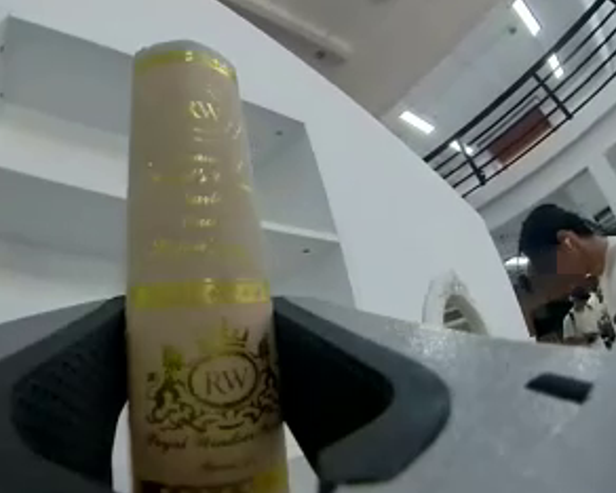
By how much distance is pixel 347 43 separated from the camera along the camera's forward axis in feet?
15.825

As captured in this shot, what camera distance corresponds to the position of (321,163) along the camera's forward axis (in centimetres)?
70.4

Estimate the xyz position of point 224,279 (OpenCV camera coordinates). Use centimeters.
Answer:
(-2.1, 0.9, 8.2)

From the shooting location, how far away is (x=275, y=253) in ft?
2.025

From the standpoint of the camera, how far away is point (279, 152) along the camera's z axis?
787 mm

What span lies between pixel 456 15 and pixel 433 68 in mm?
920

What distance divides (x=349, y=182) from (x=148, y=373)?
1.244m

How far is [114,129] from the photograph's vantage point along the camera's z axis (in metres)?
0.603

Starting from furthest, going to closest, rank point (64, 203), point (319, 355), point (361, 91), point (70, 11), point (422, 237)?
1. point (361, 91)
2. point (422, 237)
3. point (70, 11)
4. point (64, 203)
5. point (319, 355)

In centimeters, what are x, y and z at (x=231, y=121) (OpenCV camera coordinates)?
(-2.3, -4.0, 9.5)

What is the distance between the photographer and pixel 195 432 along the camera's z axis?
0.076 meters

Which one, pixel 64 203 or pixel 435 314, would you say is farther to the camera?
pixel 435 314

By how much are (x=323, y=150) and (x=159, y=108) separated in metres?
1.227

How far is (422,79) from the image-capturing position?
4.821 m

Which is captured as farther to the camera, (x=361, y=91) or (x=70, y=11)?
(x=361, y=91)

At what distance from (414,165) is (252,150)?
1.389m

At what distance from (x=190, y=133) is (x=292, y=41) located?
5464mm

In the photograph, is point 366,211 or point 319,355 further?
point 366,211

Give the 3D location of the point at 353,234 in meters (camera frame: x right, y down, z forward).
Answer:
(0.150, -0.036, 1.121)

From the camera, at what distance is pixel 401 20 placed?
14.785 ft

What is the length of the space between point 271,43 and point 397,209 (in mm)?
1065

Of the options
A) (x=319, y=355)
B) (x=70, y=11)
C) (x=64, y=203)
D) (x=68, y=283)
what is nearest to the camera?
(x=319, y=355)

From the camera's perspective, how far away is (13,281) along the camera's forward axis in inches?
15.60
